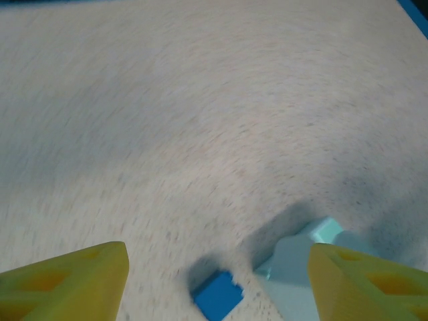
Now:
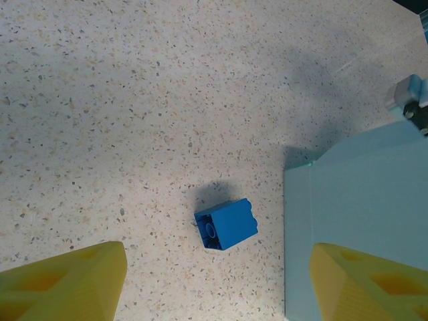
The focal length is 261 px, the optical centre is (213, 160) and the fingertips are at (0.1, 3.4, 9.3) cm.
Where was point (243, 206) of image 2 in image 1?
[224, 279]
